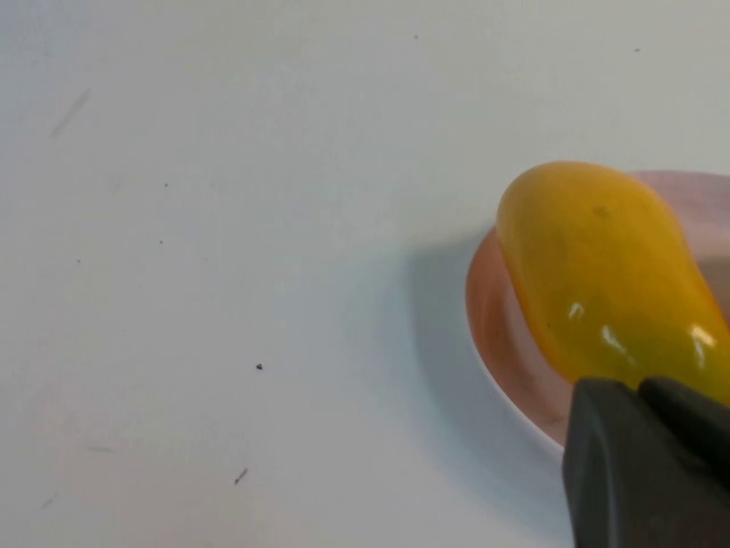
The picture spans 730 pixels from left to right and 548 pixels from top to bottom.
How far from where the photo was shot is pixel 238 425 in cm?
26.1

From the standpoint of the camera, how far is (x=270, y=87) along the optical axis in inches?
18.28

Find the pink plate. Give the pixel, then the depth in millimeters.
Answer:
(502, 331), 284 millimeters

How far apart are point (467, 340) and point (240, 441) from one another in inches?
3.95

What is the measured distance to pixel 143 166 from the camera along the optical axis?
400mm

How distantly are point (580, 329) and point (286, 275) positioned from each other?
0.148 m

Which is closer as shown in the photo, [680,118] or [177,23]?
[680,118]

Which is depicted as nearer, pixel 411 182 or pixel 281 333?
pixel 281 333

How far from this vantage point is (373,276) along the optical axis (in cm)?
31.9

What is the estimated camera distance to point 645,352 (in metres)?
0.203

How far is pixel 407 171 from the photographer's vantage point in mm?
382

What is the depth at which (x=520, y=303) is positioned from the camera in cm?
25.5

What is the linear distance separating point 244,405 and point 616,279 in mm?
143

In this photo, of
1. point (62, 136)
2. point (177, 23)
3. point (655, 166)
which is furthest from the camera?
point (177, 23)

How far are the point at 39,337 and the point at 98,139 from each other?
0.168 m

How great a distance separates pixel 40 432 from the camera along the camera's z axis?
0.865ft

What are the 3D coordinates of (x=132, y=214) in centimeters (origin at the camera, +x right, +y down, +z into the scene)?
(-12.0, -4.0, 36.5)

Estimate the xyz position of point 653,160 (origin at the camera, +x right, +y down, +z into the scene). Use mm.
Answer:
(158, -70, 378)
